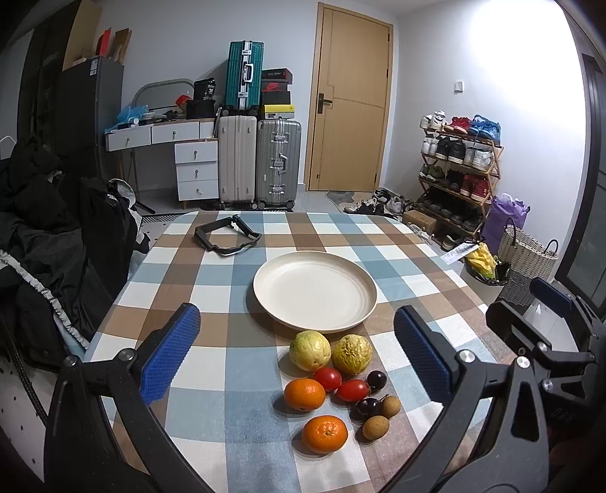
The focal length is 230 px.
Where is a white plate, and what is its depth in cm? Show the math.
Location: (320, 291)
Edges: (253, 284), (376, 298)
Span in pixels = sqrt((376 - 253)^2 + (298 - 284)^2) = 124 px
Physical span ≈ 19.5 cm
Distance = focal length * physical span / span in pixels = 230 * 19.5 / 124 = 36.2 cm
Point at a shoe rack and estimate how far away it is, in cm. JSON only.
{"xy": [484, 206], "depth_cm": 119.2}
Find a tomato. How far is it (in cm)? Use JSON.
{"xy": [329, 377], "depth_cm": 21.4}
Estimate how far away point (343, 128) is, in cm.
224.1
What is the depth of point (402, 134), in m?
2.190
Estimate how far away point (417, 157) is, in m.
2.021
